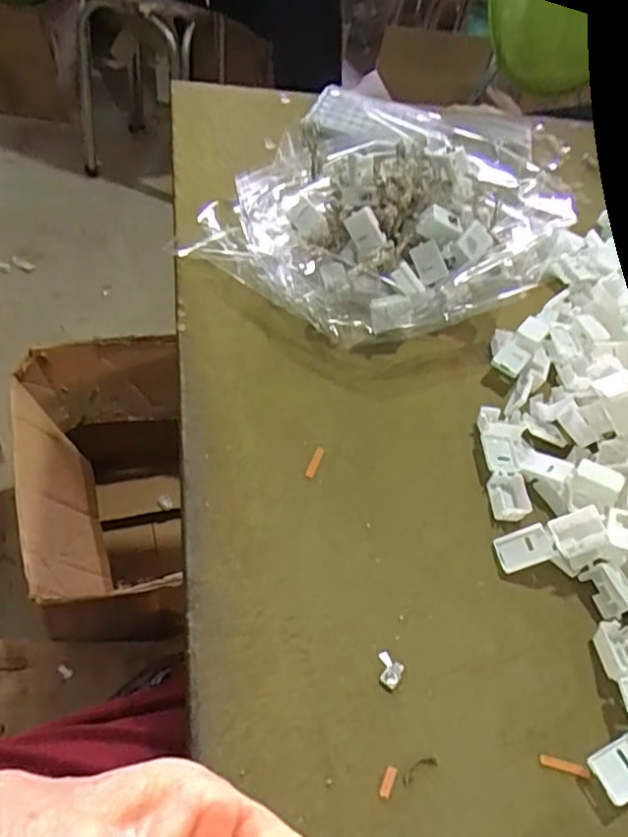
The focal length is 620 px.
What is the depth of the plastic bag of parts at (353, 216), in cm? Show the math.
Edge pixels: (197, 216), (577, 216)
True size ≈ 27.6 cm
Apparent size = 577 - 197 = 380 px
Distance from the camera = focal length · true size / apparent size = 620 · 27.6 / 380 = 45.0 cm
